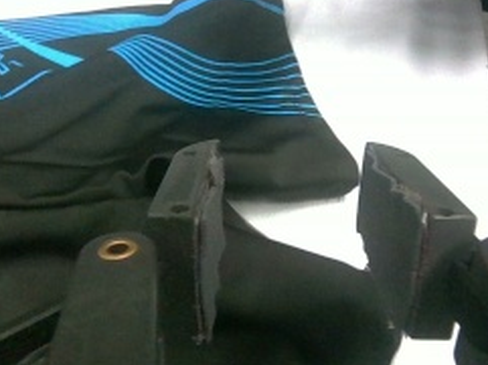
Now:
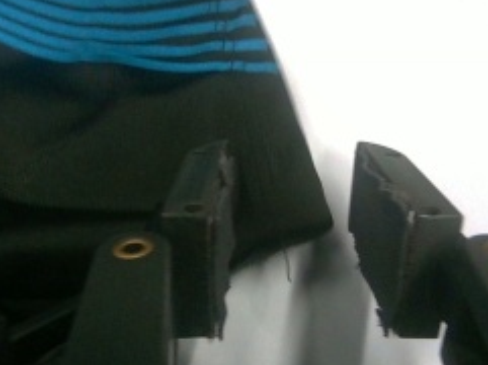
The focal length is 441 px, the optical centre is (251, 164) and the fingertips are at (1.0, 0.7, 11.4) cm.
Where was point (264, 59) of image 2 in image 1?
[316, 112]
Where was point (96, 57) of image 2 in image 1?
[224, 106]
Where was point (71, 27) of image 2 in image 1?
[209, 91]
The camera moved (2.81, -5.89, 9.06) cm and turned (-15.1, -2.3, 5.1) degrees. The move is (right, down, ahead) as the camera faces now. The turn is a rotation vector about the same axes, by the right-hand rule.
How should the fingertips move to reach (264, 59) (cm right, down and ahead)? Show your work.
In image 1: (316, 112)
Lens distortion: small
Corrected for the turn = (316, 112) rotated by (15.1, 2.3, -5.1) degrees = (329, -20)
Parallax in y = -20 - 59 = -79 px
Pixels from centre = -20 - 164 = -184 px
Depth = (focal length × move down - pixels from centre × move ahead) / parallax = (441 × (-5.89) - (-184) × 9.06) / (-79) = (-2597.49 - (-1667.04)) / (-79) = -930.45 / (-79) = 11.8 cm
Right of the camera = (x - centre x) × depth / focal length = (264 - 251) × 11.8 / 441 = 0.3 cm
Down from the camera = (y - centre y) × depth / focal length = (59 - 164) × 11.8 / 441 = -2.8 cm
From the fingertips = (right, down, depth) - fingertips = (0.3, -2.8, 11.8) - (1.0, 0.7, 11.4) = (-0.7, -3.5, 0.4) cm
Between the fingers? no
